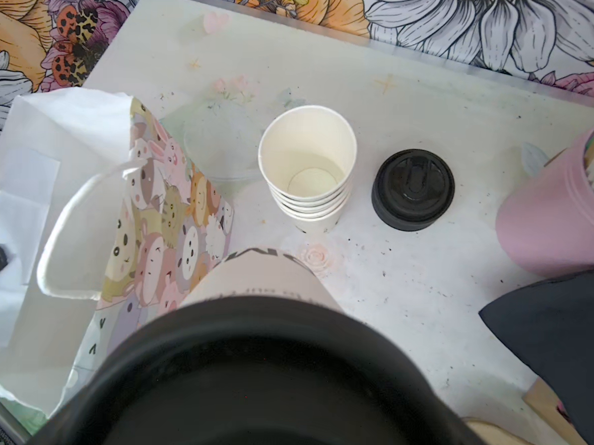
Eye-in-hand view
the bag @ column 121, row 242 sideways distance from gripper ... 3.5 inches left
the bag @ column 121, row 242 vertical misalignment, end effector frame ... 1.2 inches down
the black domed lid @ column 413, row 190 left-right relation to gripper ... Right
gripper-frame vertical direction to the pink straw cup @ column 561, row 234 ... Down
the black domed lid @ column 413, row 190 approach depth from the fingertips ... 11.9 inches
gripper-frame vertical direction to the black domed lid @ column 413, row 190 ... Down
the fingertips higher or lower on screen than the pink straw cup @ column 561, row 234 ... Lower
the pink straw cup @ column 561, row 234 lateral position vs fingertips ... 10.8 inches right
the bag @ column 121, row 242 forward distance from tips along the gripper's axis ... 4.8 inches
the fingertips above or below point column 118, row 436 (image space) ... Above
